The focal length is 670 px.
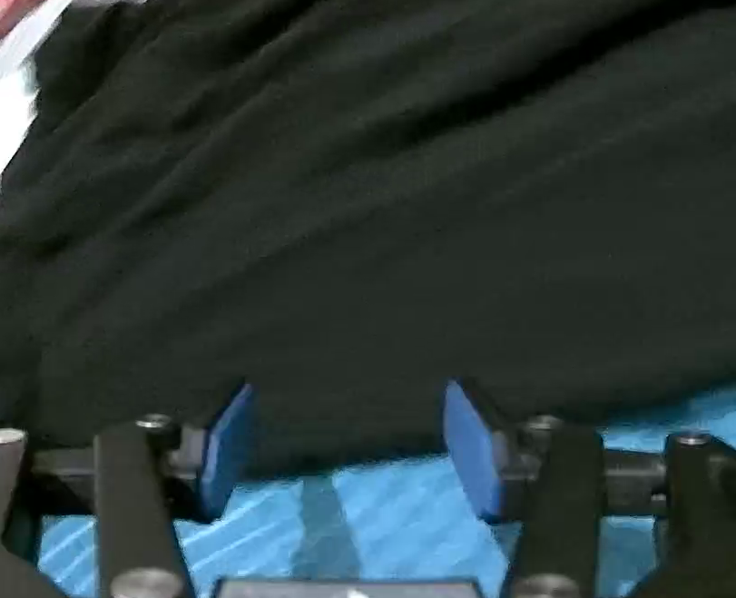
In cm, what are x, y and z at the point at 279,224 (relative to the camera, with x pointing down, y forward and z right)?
(-2.8, 25.6, -3.3)

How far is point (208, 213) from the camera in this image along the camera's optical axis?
0.29 m

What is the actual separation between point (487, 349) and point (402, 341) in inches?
1.09

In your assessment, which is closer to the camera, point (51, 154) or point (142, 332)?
point (142, 332)

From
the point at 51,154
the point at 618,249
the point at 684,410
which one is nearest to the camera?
the point at 684,410

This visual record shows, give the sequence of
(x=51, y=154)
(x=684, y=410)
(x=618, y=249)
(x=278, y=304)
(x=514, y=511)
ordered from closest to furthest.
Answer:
(x=514, y=511) < (x=684, y=410) < (x=618, y=249) < (x=278, y=304) < (x=51, y=154)

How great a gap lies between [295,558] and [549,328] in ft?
0.31

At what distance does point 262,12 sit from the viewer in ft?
1.13

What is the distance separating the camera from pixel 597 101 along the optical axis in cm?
21.4

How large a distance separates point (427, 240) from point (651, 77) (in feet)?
0.31

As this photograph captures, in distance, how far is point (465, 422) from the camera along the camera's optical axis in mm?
118

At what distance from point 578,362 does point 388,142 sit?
0.409 ft

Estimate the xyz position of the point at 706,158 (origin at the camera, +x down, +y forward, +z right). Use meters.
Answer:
(-0.040, 0.182, 0.101)

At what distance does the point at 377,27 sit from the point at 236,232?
0.12 metres

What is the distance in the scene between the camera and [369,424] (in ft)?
0.63

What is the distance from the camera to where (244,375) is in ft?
0.73

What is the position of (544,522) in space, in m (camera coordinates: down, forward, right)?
(0.025, 0.073, 0.020)

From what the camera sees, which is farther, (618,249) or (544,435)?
(618,249)

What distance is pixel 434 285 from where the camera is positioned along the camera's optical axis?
209 millimetres

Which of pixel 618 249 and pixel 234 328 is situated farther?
pixel 234 328

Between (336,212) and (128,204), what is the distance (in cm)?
13.4

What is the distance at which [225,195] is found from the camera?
0.29 meters

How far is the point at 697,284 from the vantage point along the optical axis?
0.546ft
